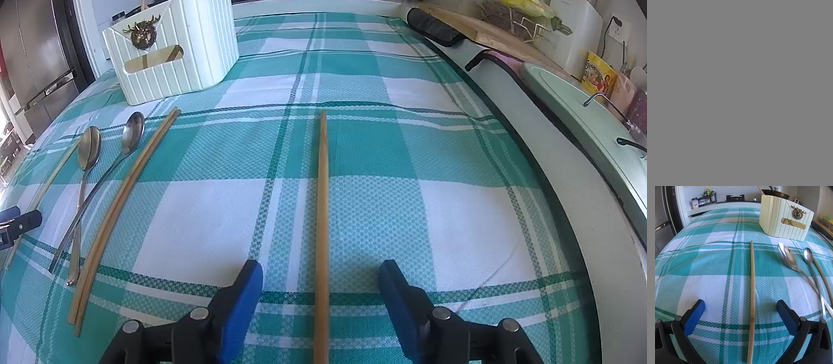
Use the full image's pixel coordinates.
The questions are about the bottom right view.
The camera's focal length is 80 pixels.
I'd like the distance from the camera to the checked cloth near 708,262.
About 15.2 centimetres from the camera.
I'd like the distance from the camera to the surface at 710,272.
About 13.9 centimetres from the camera.
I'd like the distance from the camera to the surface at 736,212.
About 40.8 centimetres from the camera.
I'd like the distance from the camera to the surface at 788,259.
About 14.7 centimetres from the camera.
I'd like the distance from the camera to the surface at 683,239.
About 21.7 centimetres from the camera.
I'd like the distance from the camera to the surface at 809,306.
About 10.4 centimetres from the camera.
